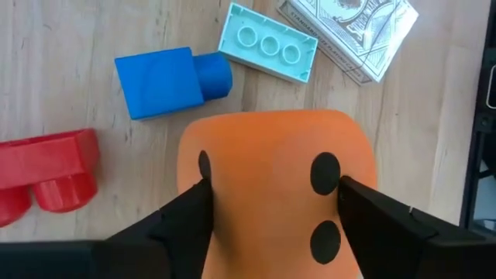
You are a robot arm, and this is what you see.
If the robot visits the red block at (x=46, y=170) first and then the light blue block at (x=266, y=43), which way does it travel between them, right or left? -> right
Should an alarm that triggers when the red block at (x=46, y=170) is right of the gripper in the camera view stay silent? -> yes
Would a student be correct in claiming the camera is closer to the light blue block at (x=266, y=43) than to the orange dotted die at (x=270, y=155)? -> no
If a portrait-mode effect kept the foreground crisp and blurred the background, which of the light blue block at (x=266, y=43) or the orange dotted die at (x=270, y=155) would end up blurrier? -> the light blue block
